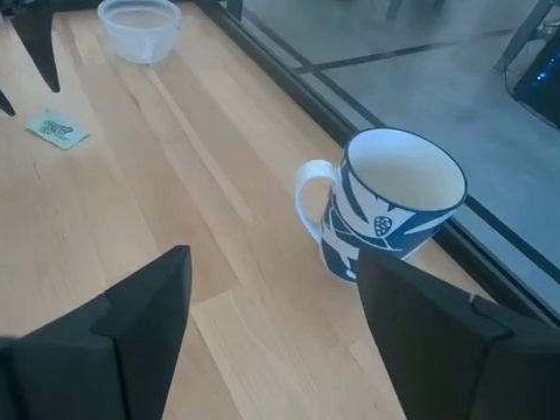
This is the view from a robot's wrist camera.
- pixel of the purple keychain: purple keychain not found
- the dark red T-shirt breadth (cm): no dark red T-shirt visible
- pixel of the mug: [385, 204]
